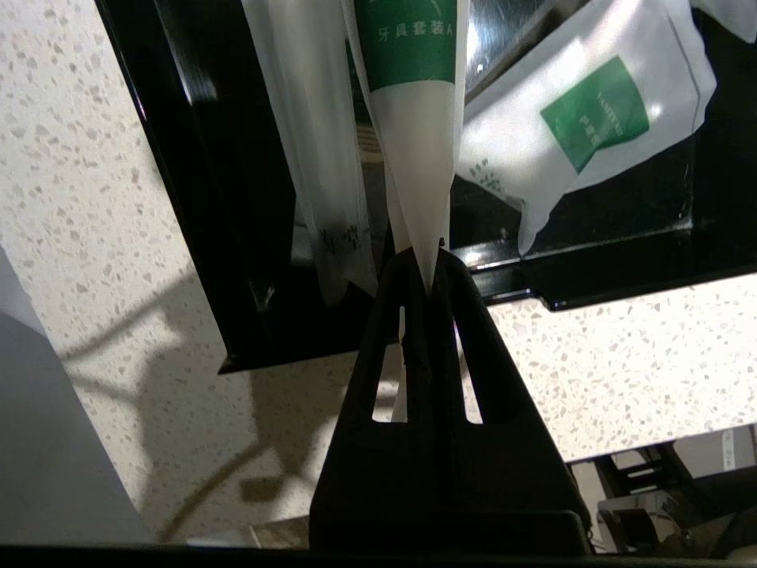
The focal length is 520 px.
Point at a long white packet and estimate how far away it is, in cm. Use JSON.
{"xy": [599, 99], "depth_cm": 16.2}
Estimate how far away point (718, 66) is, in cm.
17.9
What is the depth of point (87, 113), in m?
0.21
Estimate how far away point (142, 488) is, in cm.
27.7
